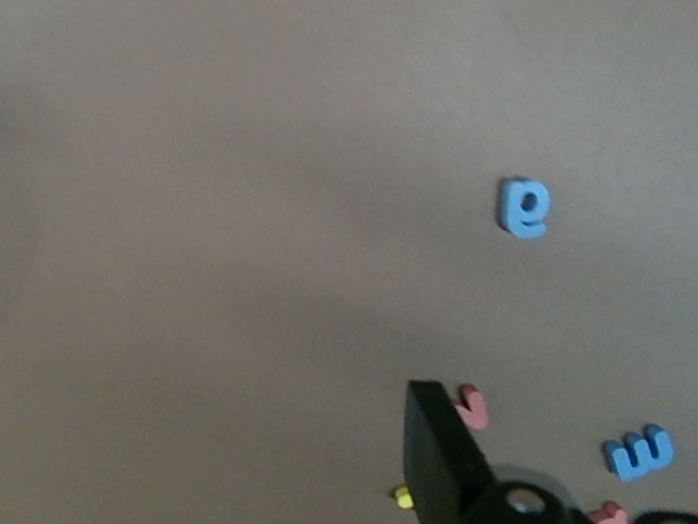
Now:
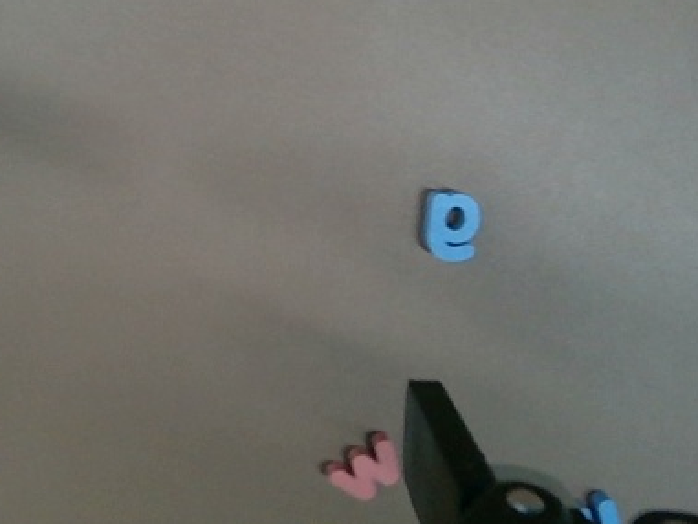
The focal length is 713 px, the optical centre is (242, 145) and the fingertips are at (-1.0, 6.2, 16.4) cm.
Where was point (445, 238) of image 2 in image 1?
[521, 218]
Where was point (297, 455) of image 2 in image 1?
[393, 413]
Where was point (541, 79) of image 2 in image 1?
[595, 81]
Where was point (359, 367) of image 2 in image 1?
[450, 331]
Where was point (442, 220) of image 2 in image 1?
[518, 204]
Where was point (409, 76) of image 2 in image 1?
[485, 83]
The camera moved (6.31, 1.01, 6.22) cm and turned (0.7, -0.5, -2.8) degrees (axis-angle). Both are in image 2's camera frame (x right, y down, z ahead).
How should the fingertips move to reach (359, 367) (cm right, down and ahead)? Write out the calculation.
Same point in image 1: (450, 331)
Lens distortion: small
Without the rotation = (450, 331) rotated by (-0.7, 0.5, 2.8) degrees = (448, 351)
Disparity in x = 448 − 359 = 89 px
Pixels from centre = 448 − 242 = 206 px
Depth = (focal length × move right − pixels from centre × move ahead) / disparity = (713 × 6.31 − 206 × 6.22) / 89 = (4499.03 − 1281.32) / 89 = 3217.71 / 89 = 36.2 cm
Right of the camera = (x − centre x) × depth / focal length = (359 − 242) × 36.2 / 713 = 5.9 cm
Down from the camera = (y − centre y) × depth / focal length = (367 − 145) × 36.2 / 713 = 11.3 cm
Offset = (right, down, depth) − fingertips = (5.9, 11.3, 36.2) − (-1.0, 6.2, 16.4) = (6.9, 5.1, 19.8) cm
If I closed now, would that point be between the fingertips? no
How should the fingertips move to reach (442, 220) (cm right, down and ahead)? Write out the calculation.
Same point in image 1: (518, 204)
Lens distortion: small
Without the rotation = (518, 204) rotated by (-0.7, 0.5, 2.8) degrees = (522, 227)
Disparity in x = 522 − 442 = 80 px
Pixels from centre = 522 − 242 = 280 px
Depth = (focal length × move right − pixels from centre × move ahead) / disparity = (713 × 6.31 − 280 × 6.22) / 80 = (4499.03 − 1741.6) / 80 = 2757.43 / 80 = 34.5 cm
Right of the camera = (x − centre x) × depth / focal length = (442 − 242) × 34.5 / 713 = 9.7 cm
Down from the camera = (y − centre y) × depth / focal length = (220 − 145) × 34.5 / 713 = 3.6 cm
Offset = (right, down, depth) − fingertips = (9.7, 3.6, 34.5) − (-1.0, 6.2, 16.4) = (10.7, -2.6, 18.1) cm
If I closed now, would that point be between the fingertips? no
